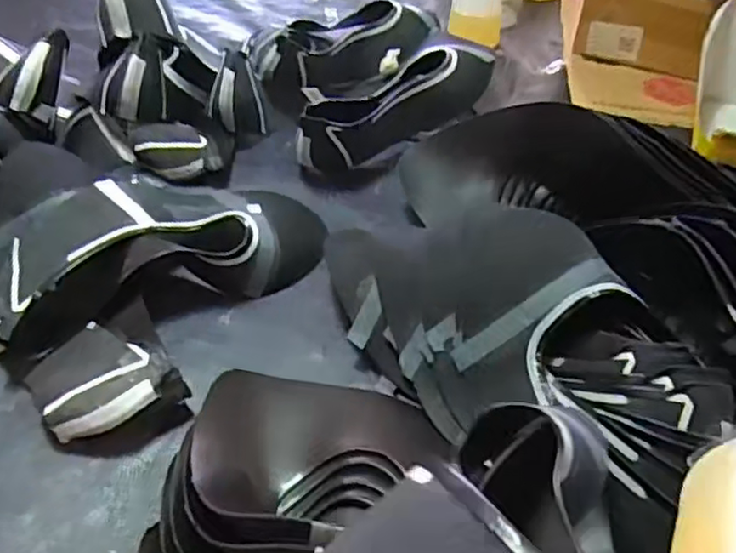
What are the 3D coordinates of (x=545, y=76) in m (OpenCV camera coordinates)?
(0.199, -0.224, 0.752)

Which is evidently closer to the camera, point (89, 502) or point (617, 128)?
point (89, 502)

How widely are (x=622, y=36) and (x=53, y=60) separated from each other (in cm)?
58.7

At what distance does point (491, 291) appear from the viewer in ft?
1.455

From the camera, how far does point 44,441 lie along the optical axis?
0.441 m

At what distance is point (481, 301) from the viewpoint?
17.53 inches

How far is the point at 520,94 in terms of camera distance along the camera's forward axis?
0.718 m

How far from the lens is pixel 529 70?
762 millimetres

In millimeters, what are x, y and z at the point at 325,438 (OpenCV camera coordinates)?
(-27, 106, 437)

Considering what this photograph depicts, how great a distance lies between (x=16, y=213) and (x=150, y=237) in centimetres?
11.4

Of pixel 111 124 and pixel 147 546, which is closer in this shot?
pixel 147 546

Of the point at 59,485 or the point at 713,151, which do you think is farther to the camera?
the point at 713,151

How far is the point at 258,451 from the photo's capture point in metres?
0.417

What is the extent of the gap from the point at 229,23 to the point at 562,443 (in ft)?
2.444

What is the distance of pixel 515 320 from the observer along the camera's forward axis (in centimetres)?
43.7

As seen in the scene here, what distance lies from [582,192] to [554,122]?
0.066 m

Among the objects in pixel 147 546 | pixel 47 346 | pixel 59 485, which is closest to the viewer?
pixel 147 546

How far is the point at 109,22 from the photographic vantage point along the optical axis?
0.595 metres

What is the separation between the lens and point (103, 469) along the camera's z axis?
433 mm

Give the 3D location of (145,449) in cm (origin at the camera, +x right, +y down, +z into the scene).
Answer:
(-14.7, 11.4, 44.3)

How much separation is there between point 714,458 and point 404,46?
0.629 meters

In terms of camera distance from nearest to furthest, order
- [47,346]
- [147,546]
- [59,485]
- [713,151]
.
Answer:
[147,546], [59,485], [47,346], [713,151]

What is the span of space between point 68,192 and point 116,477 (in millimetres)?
238
